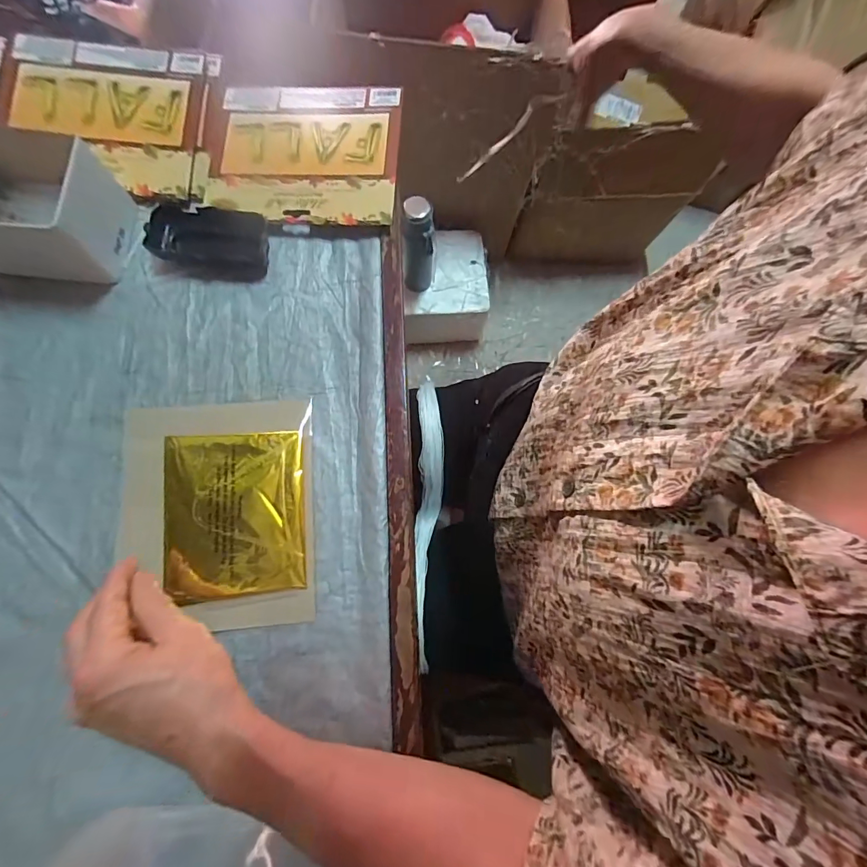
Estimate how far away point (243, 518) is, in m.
0.353
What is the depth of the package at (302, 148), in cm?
42.2
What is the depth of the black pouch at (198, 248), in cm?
40.7
